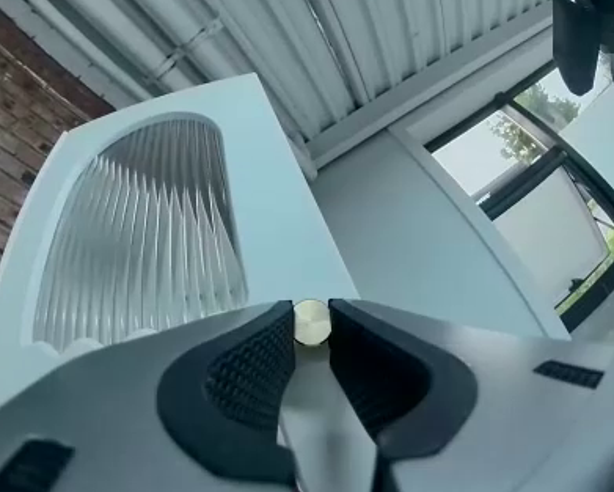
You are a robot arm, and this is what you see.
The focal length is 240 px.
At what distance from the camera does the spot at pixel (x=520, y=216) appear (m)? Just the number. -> 1.255
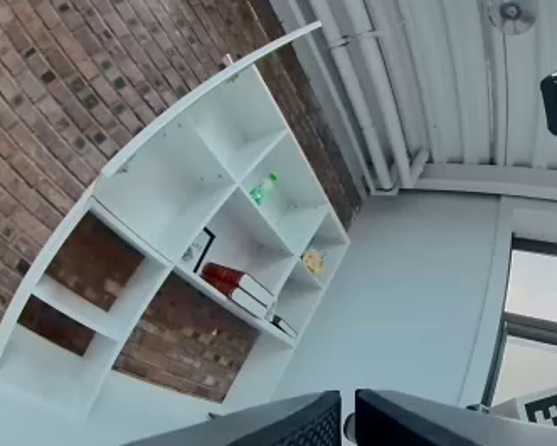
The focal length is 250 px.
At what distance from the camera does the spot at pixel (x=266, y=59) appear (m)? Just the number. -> 1.278
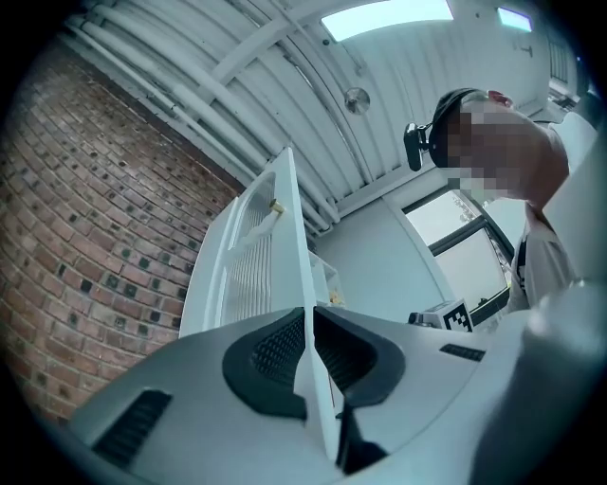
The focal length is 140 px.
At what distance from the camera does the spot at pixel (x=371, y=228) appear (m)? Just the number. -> 1.550
